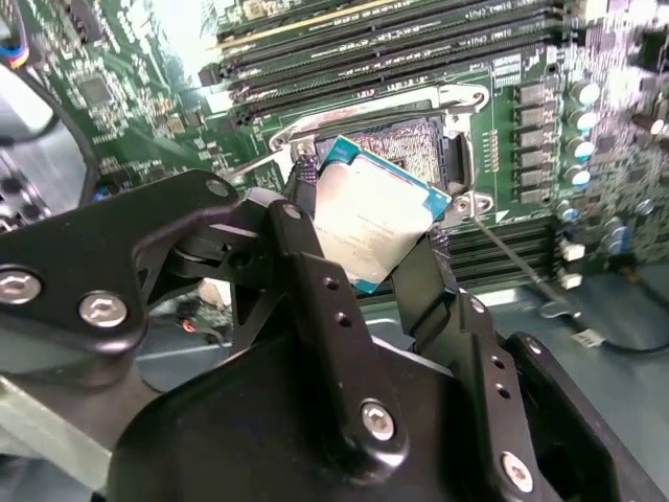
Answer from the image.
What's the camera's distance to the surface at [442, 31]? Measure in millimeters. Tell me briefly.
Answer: It's roughly 168 mm from the lens.
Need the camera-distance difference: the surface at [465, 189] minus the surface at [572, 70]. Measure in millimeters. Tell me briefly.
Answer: Around 31 mm, I think.
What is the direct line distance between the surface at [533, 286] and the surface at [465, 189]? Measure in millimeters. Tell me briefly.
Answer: It comes to 83 mm.
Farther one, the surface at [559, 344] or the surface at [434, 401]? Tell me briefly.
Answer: The surface at [559, 344] lies farther out.
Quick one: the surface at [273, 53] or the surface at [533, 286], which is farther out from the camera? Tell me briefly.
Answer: That would be the surface at [533, 286].
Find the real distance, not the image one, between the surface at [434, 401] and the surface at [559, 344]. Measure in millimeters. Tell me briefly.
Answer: About 168 mm.
